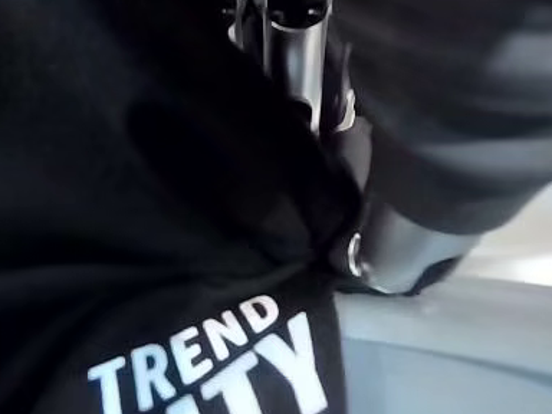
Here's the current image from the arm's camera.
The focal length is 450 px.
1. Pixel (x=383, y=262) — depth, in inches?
3.8 inches.
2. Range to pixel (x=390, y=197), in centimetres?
8.4 centimetres from the camera.
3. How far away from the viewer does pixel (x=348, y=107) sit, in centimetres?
Looks like 10.7 centimetres.
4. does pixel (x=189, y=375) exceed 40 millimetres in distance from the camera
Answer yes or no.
Yes
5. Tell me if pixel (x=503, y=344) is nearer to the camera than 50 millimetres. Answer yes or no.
No
